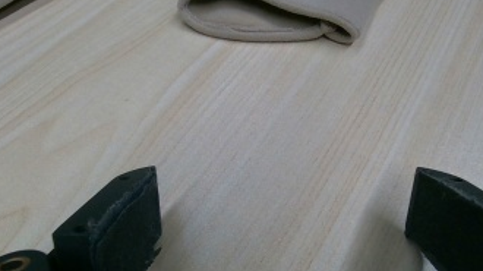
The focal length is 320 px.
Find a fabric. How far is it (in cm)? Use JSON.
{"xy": [270, 15], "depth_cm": 15.2}
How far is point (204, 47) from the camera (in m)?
0.144
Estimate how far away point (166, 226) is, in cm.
10.5
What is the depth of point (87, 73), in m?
0.136
